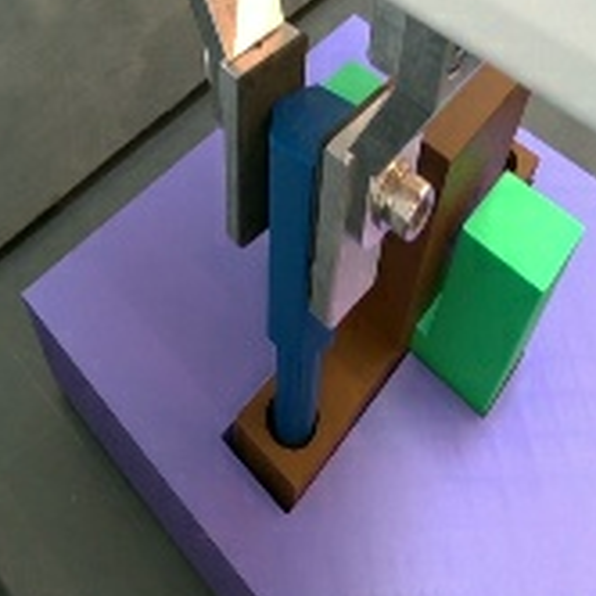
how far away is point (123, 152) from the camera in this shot 36.2 centimeters
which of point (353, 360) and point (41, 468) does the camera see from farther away Point (41, 468)
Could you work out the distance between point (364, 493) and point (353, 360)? 3.8 centimeters
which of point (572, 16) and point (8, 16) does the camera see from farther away Point (8, 16)
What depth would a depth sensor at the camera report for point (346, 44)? 33.6 centimeters
